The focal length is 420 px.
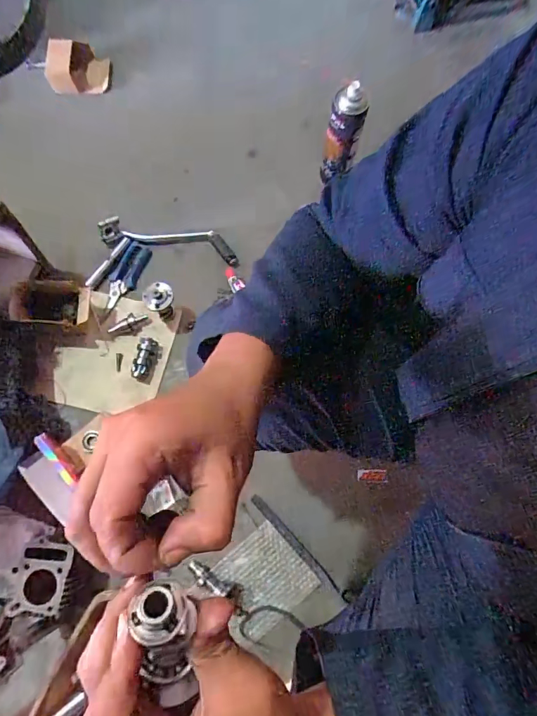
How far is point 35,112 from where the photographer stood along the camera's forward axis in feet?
3.387

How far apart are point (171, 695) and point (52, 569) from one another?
0.502 m

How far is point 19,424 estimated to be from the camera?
0.674 meters

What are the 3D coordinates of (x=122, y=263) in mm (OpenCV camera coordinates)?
(-296, -192, 847)

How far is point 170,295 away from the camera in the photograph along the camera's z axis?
748mm

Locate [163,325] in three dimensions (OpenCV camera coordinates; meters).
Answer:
(-0.207, -0.063, 0.819)

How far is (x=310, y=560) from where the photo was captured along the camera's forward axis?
706 mm

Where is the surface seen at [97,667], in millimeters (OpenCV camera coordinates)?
(-83, 150, 201)

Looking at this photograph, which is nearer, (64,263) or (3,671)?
(3,671)

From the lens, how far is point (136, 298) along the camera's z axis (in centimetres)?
83.3

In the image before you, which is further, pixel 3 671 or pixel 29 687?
pixel 29 687

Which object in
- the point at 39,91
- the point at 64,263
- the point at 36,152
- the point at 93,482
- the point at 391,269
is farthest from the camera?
the point at 36,152

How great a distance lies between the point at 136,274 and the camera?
2.791ft

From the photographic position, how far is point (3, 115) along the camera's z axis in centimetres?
99.6

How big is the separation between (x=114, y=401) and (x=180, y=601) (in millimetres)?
669

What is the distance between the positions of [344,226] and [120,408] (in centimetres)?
61.6

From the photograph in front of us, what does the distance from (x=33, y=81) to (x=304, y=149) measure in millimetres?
661

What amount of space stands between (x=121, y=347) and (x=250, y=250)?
34.9 centimetres

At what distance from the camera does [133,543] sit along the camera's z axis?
195 mm

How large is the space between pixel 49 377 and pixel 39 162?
2.233 ft

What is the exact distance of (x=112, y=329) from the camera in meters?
0.804

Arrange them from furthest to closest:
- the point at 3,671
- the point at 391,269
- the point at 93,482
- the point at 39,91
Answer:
the point at 39,91 → the point at 3,671 → the point at 391,269 → the point at 93,482

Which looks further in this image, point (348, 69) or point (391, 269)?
point (348, 69)
